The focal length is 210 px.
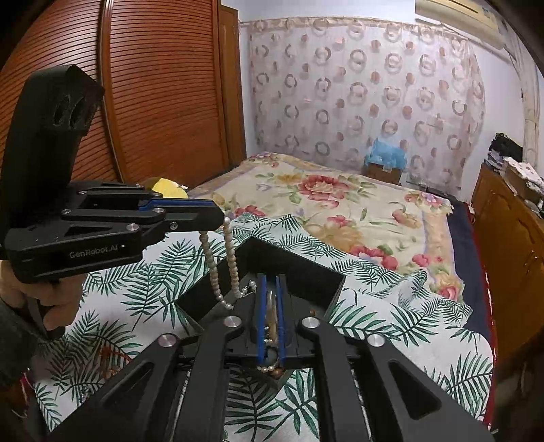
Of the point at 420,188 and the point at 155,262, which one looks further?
the point at 420,188

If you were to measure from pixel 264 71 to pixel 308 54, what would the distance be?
511mm

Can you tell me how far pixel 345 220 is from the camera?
2.776ft

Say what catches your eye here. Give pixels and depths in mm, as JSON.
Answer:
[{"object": "black box", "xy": [272, 261], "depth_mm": 253}]

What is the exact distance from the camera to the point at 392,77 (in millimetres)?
1204

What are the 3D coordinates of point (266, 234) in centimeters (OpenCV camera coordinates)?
(-1.8, 1.6, 73.8)

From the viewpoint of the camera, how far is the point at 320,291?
22.4 centimetres

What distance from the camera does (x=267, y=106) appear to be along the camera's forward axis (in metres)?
1.925

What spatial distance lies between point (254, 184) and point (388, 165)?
123.0 cm

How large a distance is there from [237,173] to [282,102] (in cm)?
118.5

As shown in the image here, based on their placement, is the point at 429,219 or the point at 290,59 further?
the point at 290,59

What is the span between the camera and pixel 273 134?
2091 mm

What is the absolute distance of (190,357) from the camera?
0.062 meters

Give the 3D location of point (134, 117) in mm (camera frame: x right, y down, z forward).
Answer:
(-600, -491, 677)

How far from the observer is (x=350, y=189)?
1.075 metres

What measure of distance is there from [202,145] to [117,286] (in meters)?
1.035

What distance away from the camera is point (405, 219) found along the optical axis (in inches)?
33.20

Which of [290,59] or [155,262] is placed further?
[290,59]
